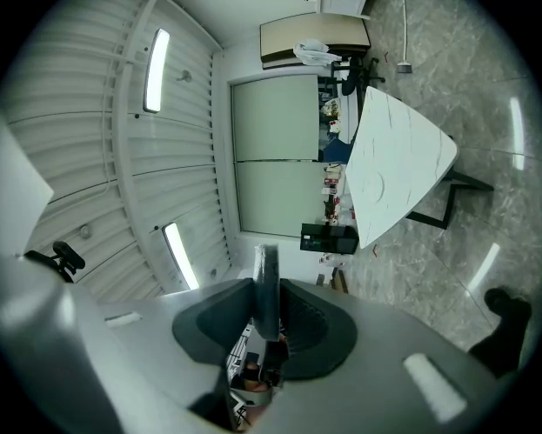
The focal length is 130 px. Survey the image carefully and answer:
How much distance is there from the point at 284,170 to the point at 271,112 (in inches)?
50.84

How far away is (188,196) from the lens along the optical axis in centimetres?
209.1

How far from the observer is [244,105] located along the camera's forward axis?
2.36 m

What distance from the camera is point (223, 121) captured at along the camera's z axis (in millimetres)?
2375

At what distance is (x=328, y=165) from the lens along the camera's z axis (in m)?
2.46

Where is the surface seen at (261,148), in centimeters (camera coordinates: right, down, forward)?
(-20.8, -151.7, 270.1)

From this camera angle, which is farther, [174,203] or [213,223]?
[213,223]

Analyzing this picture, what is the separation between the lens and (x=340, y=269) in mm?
2862

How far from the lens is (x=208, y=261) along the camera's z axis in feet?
9.05

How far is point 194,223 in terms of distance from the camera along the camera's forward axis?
2.30m

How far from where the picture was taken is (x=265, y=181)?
297.4 cm

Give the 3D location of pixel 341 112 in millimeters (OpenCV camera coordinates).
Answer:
(1354, -1996, 1953)

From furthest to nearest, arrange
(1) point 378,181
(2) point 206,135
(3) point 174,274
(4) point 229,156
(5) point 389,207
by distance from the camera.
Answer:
(4) point 229,156, (2) point 206,135, (3) point 174,274, (1) point 378,181, (5) point 389,207

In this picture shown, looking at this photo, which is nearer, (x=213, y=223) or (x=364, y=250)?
(x=364, y=250)

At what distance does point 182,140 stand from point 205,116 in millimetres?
906

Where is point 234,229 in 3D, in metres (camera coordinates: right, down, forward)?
(-0.971, 0.325, 3.412)

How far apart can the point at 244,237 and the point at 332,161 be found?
9.050ft

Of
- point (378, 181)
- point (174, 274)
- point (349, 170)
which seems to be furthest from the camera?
point (174, 274)

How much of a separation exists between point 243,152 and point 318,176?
178.8 centimetres

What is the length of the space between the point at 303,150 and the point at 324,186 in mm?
904

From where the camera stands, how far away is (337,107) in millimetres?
1959

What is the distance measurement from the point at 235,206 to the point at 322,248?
2.25 m

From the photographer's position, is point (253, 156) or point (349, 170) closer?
point (349, 170)
